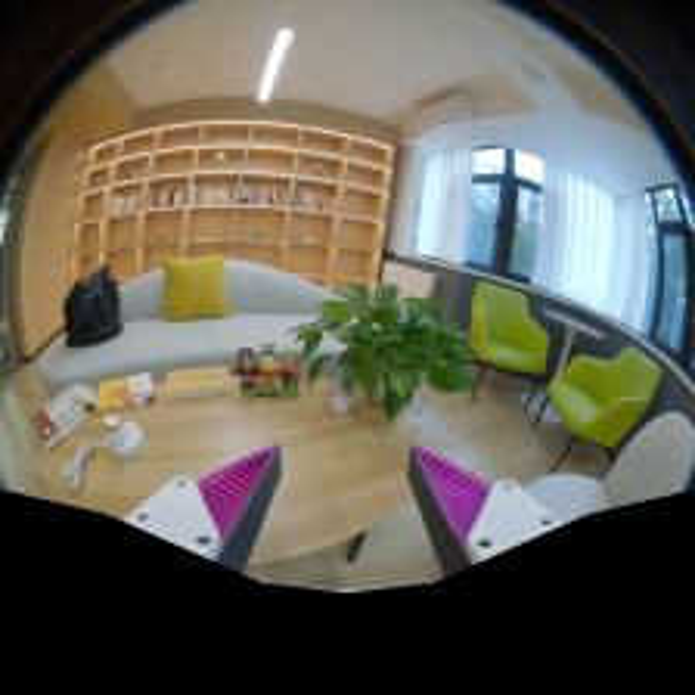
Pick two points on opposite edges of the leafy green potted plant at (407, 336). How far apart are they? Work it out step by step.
True span: about 30.1 cm
Edge pixels: (347, 390), (440, 307)
Span in pixels = sqrt((440 - 347)^2 + (390 - 307)^2) = 125 px
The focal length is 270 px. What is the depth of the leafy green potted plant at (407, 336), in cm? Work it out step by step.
Depth = focal length * true span / span in pixels = 270 * 30.1 / 125 = 65.0 cm
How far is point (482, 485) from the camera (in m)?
0.100
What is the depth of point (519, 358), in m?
1.658
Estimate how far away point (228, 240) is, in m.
2.499
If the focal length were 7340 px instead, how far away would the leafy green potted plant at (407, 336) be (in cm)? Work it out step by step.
Depth = focal length * true span / span in pixels = 7340 * 30.1 / 125 = 1767.5 cm
